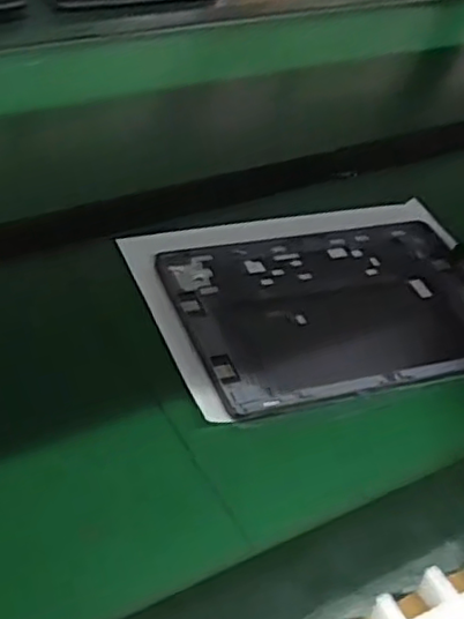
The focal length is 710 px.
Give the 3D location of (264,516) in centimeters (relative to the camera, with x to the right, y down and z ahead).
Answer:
(1.9, 12.5, 41.8)

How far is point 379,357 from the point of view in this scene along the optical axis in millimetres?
529

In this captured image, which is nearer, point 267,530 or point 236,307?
point 267,530

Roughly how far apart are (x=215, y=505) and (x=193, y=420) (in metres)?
0.058

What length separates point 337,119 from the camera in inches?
49.13

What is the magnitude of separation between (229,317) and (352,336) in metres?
0.094

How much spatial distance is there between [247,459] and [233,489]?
23 mm

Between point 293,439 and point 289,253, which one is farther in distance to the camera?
point 289,253

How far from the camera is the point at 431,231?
0.652 meters

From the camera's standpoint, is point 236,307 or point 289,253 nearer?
point 236,307

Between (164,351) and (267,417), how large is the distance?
0.085m

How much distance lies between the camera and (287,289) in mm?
570

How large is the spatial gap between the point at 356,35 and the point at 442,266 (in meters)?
0.645

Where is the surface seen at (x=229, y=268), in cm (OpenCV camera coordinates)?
(-0.4, -3.0, 57.0)

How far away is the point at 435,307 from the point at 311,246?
11.2 cm

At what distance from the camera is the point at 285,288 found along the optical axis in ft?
1.871

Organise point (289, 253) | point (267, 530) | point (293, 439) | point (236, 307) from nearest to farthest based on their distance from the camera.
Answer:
point (267, 530) → point (293, 439) → point (236, 307) → point (289, 253)

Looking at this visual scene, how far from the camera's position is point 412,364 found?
1.737 feet

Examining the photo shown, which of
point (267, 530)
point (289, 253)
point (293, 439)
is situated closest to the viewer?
point (267, 530)

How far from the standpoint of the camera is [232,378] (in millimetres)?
484

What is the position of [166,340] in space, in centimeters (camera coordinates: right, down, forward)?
(-4.7, 2.3, 49.9)

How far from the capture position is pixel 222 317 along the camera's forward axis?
1.728 feet

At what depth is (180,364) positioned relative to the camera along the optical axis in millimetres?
484
